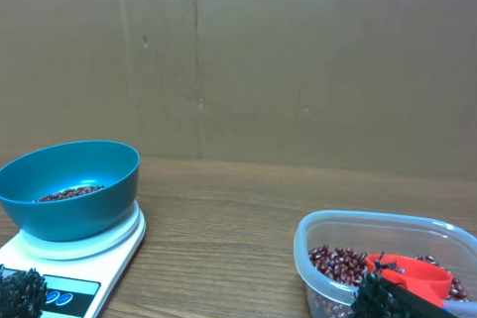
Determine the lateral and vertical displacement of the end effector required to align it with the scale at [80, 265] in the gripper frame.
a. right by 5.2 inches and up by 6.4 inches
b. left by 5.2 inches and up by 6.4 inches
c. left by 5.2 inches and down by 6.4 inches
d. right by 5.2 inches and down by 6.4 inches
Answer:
c
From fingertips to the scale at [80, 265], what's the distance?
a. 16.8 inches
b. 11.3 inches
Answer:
b
